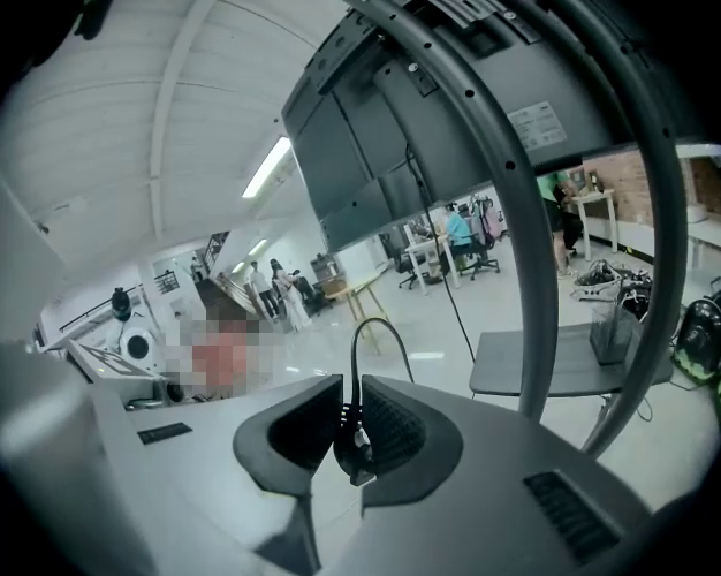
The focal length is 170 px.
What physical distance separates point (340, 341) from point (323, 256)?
8.566 ft

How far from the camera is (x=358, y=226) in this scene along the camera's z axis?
1.349ft

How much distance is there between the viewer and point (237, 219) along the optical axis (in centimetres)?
314.0

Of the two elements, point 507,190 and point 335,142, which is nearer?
point 507,190

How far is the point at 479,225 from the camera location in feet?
6.928

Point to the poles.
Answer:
[532,257]

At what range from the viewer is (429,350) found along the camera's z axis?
1406mm

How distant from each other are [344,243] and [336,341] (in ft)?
6.825

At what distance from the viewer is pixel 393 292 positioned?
11.443 feet

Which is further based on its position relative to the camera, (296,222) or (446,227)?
(296,222)

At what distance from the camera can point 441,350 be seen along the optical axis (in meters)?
1.331

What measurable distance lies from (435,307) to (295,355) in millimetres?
2088

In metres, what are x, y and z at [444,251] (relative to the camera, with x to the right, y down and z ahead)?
(1.409, -0.612, 2.752)

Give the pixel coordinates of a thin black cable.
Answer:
(354, 362)

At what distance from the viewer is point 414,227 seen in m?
2.391

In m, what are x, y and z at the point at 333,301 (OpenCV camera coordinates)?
(-0.752, 0.369, 4.773)

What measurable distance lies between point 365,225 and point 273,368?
2.583m

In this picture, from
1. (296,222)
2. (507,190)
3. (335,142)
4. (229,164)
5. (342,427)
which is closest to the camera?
(342,427)

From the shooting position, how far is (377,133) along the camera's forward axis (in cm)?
30.9
